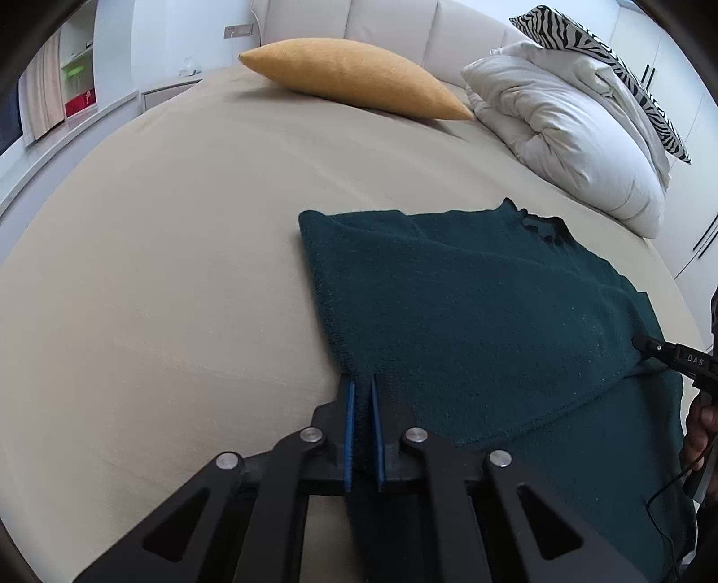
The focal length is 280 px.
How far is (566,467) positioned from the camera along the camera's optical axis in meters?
0.112

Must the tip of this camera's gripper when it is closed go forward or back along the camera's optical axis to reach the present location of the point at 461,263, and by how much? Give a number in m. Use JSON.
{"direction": "forward", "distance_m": 0.043}

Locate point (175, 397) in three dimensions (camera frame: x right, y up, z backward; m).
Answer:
(-0.083, -0.039, -0.103)

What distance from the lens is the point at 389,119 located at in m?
0.359

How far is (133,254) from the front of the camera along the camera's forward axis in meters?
0.139

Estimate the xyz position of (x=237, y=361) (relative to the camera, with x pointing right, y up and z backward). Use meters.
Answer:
(-0.056, -0.023, -0.119)

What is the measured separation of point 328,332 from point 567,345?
0.170m

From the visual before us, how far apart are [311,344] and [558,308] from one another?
0.620 ft

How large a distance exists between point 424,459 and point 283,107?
45.0 cm

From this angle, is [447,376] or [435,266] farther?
[435,266]

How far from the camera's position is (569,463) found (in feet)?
0.373

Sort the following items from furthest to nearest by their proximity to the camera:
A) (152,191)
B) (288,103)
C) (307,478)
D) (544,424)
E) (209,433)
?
(288,103), (152,191), (544,424), (209,433), (307,478)

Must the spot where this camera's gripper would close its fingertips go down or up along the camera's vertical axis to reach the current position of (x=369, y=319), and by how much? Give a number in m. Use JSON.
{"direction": "up", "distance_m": 0.031}

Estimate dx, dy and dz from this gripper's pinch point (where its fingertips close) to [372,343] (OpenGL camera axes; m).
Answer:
(0.007, 0.020, 0.001)

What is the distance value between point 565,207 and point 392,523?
1.579 feet

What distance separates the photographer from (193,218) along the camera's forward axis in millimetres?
162

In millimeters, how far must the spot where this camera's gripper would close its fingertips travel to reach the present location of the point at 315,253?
75

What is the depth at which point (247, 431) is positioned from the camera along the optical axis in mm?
103

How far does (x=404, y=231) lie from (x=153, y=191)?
0.214 metres

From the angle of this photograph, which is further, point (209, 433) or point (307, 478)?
point (209, 433)

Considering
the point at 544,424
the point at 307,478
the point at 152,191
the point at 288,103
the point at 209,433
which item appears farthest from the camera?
the point at 288,103

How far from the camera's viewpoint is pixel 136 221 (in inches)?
6.09

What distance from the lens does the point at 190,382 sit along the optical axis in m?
0.108

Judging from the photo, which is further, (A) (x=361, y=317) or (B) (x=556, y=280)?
(B) (x=556, y=280)

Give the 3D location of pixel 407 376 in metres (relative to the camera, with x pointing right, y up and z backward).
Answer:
(0.024, -0.030, -0.125)

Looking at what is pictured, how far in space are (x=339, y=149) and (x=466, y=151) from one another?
22.8 cm

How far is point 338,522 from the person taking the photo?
0.088 m
